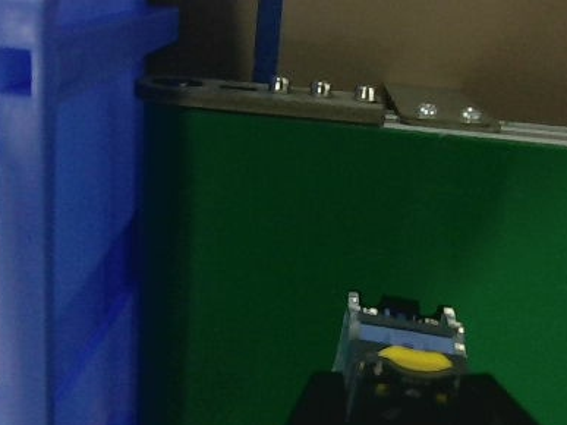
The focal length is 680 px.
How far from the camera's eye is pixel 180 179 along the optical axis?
8.73 inches

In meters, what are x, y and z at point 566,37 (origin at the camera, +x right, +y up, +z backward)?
(0.115, 0.071, -0.264)

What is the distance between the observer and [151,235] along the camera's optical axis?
229mm

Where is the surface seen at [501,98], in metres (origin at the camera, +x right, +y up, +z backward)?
(0.091, 0.047, -0.274)

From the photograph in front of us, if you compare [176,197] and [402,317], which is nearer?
[402,317]

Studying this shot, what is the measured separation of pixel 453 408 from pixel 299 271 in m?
0.096

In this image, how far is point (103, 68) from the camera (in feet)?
0.612

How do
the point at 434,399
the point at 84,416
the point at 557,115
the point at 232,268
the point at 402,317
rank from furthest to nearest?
the point at 557,115 > the point at 232,268 > the point at 84,416 > the point at 402,317 > the point at 434,399

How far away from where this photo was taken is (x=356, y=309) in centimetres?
18.2

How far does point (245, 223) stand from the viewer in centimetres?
22.6

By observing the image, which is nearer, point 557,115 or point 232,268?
point 232,268

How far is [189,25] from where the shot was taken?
10.73 inches

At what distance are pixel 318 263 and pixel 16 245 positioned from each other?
100 millimetres

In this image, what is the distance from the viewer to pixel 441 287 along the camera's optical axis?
9.10 inches

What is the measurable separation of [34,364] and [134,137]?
0.078m

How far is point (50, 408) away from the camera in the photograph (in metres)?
0.178

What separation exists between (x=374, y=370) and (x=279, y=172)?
86mm

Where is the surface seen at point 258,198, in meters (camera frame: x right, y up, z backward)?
(-0.008, 0.005, -0.223)

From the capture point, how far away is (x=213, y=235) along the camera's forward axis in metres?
0.228

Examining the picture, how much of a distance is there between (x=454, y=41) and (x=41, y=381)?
193 millimetres

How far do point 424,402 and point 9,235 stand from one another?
0.100 metres

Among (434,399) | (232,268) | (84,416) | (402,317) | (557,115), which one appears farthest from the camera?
(557,115)
